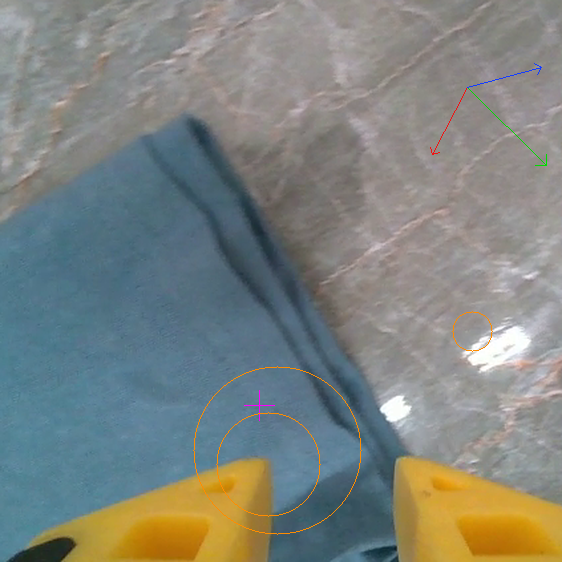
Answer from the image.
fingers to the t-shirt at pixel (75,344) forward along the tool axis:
0.05 meters.
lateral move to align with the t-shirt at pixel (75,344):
Left: 0.07 meters.
